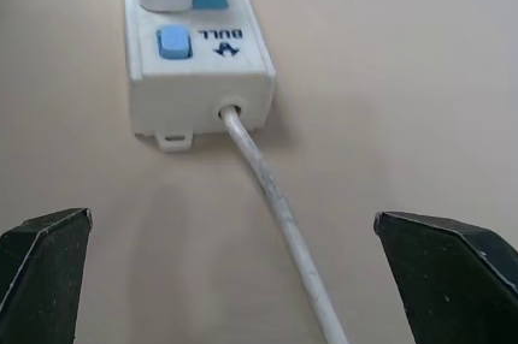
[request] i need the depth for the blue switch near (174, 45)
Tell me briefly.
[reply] The depth is 18.2 centimeters.
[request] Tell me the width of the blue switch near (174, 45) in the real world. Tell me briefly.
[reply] 1.2 centimeters
